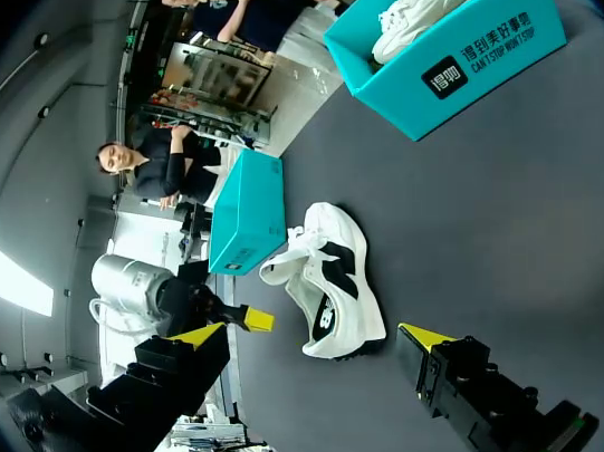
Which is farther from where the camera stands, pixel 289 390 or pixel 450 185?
pixel 289 390

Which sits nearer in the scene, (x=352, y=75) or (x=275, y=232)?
(x=352, y=75)

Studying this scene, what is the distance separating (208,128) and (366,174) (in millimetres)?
3353

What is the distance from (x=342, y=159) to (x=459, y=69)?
317 mm

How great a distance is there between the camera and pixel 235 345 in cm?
88.7

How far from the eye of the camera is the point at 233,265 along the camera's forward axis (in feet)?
2.521

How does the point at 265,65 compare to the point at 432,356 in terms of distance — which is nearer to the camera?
the point at 432,356

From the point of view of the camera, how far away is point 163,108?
2.530 metres

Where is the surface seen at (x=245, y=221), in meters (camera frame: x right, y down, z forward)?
(-0.146, -0.012, 0.590)

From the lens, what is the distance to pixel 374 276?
360 mm

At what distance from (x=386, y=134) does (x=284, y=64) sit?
4606 millimetres

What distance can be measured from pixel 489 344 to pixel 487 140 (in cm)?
26.0

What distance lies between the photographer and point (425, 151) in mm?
313

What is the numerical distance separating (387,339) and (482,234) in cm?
20.6

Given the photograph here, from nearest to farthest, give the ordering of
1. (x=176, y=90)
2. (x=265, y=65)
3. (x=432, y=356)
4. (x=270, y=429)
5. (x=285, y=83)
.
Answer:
(x=432, y=356)
(x=270, y=429)
(x=176, y=90)
(x=285, y=83)
(x=265, y=65)

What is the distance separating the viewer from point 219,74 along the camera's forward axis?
424.6cm

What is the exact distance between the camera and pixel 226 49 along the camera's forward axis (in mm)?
3944

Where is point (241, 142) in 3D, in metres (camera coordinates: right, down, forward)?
(-0.925, -1.287, 3.356)

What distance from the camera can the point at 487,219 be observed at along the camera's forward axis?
0.220 m

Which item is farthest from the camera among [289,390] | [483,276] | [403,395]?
[289,390]

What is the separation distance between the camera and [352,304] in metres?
0.320

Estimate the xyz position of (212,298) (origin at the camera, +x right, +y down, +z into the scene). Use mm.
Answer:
(-129, 101, 306)

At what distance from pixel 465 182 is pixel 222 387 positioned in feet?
4.778
